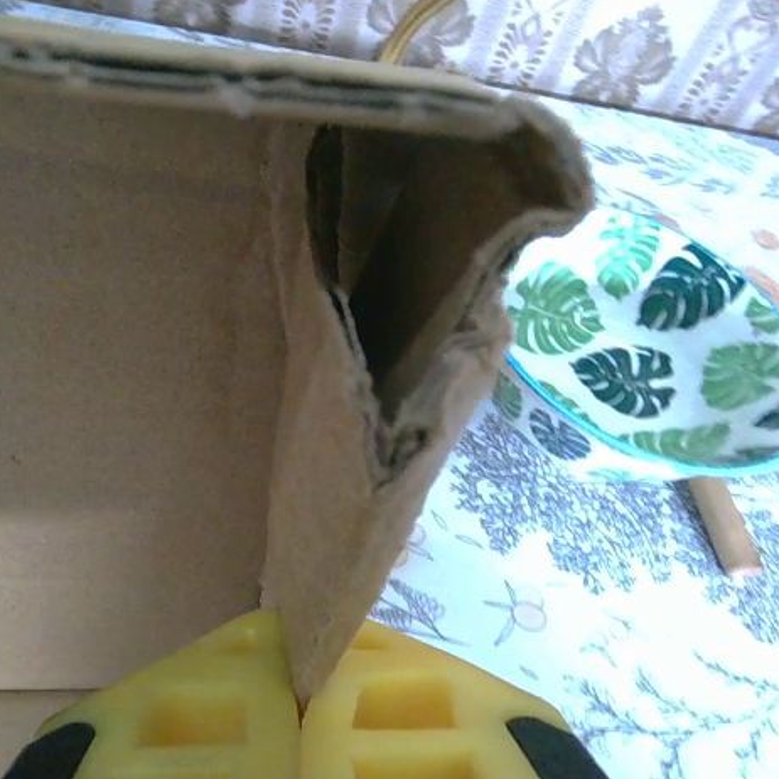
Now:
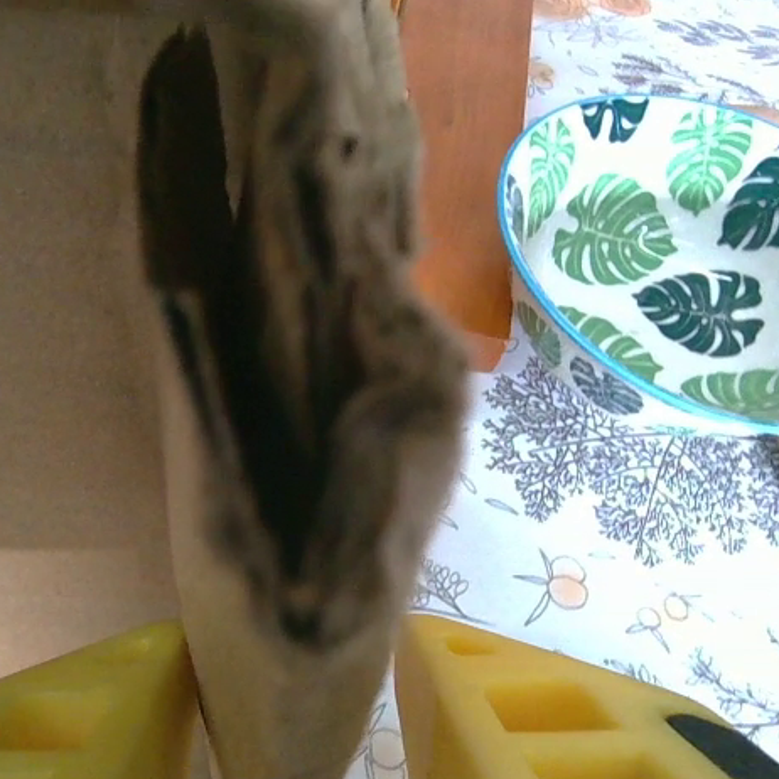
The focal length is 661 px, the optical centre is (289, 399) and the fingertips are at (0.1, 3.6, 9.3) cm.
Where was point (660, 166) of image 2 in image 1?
[590, 258]
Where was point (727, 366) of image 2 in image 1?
[648, 426]
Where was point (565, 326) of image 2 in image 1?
[527, 379]
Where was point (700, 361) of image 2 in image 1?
[627, 421]
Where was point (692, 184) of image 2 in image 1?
[615, 275]
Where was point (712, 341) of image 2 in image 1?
[635, 405]
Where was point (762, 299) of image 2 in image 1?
[674, 371]
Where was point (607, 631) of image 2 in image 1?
[564, 650]
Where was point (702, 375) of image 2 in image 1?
[629, 432]
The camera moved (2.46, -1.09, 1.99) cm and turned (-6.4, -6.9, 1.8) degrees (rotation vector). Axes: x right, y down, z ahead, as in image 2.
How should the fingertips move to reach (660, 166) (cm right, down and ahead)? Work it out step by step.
In image 1: (590, 258)
Lens distortion: small
Corrected for the turn = (590, 258) rotated by (6.4, 6.9, -1.8) degrees = (698, 154)
Parallax in x = 698 - 660 = 38 px
Pixels from centre = 698 - 289 = 409 px
Depth = (focal length × move right - pixels from centre × move ahead) / parallax = (661 × 2.46 - 409 × 1.99) / 38 = (1626.06 - 813.91) / 38 = 812.15 / 38 = 21.4 cm
Right of the camera ≈ 12.1 cm
Down from the camera ≈ -7.7 cm
From the fingertips = (right, down, depth) - fingertips = (12.1, -7.7, 21.4) - (0.1, 3.6, 9.3) = (12.0, -11.3, 12.1) cm
Would closing now pinch that exact spot? no
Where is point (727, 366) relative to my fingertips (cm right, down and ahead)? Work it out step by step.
In image 1: (648, 426)
Lens distortion: small
Corrected for the turn = (648, 426) rotated by (6.4, 6.9, -1.8) degrees = (760, 338)
Parallax in x = 760 - 727 = 33 px
Pixels from centre = 760 - 289 = 471 px
Depth = (focal length × move right - pixels from centre × move ahead) / parallax = (661 × 2.46 - 471 × 1.99) / 33 = (1626.06 - 937.29) / 33 = 688.77 / 33 = 20.9 cm
Right of the camera ≈ 14.0 cm
Down from the camera ≈ -1.0 cm
From the fingertips = (right, down, depth) - fingertips = (14.0, -1.0, 20.9) - (0.1, 3.6, 9.3) = (13.9, -4.6, 11.6) cm
Would closing now pinch that exact spot? no
